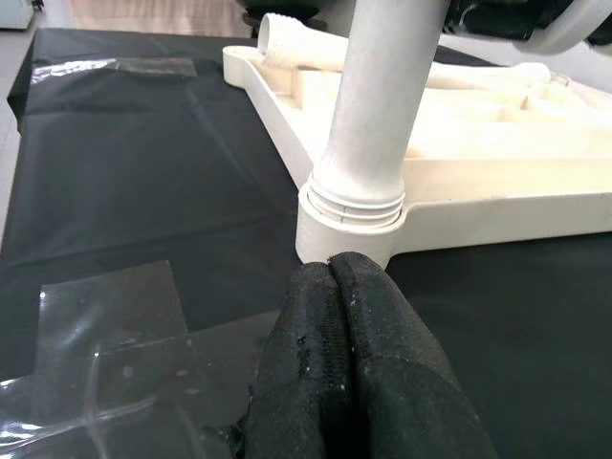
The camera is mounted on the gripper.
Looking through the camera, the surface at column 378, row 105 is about 140 mm away.
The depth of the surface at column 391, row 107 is 140 mm.
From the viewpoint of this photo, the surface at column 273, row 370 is 62 mm away.
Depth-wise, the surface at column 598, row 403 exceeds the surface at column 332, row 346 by 86 mm.
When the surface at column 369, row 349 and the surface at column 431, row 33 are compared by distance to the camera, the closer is the surface at column 369, row 349.
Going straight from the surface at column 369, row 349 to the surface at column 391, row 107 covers 104 mm.
